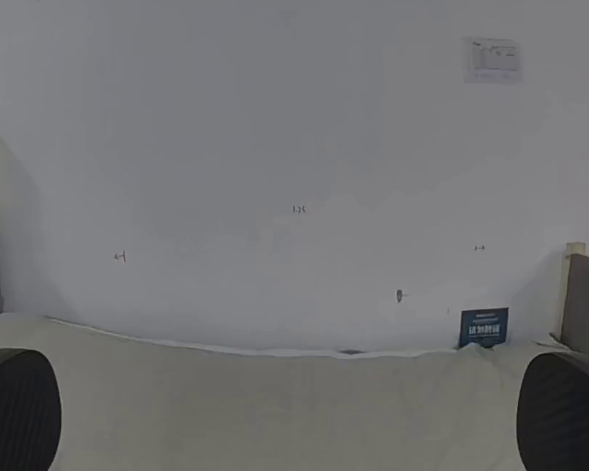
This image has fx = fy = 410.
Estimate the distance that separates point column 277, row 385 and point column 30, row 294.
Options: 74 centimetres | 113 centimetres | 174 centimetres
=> 113 centimetres
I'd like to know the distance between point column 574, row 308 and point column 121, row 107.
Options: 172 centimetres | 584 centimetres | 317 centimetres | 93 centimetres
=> 172 centimetres
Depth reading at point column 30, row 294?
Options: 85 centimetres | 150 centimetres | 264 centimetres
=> 150 centimetres
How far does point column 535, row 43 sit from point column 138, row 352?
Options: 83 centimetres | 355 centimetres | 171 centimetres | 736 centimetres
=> 171 centimetres
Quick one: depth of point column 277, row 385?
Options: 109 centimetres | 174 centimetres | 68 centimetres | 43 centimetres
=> 109 centimetres
